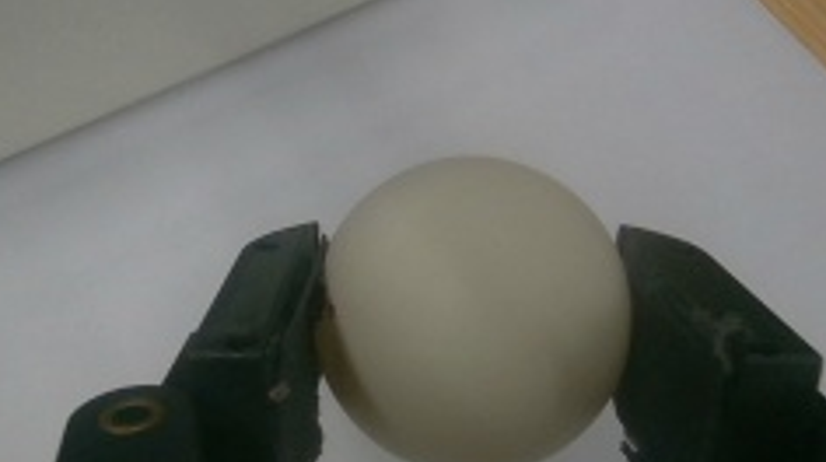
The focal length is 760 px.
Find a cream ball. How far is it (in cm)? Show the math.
Location: (470, 337)
Opposite edges: (327, 316), (628, 316)
Apparent size = 628 - 327 = 301 px
Physical size: about 3.7 cm
Distance from the camera = focal length * physical size / apparent size = 760 * 3.7 / 301 = 9.3 cm
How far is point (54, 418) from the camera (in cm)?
24.4
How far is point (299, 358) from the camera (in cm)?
8.6
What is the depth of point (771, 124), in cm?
32.6
